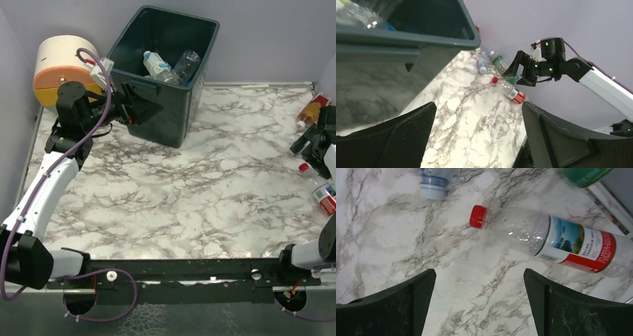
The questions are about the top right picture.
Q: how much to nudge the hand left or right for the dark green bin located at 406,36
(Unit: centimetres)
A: left: 6.8 centimetres
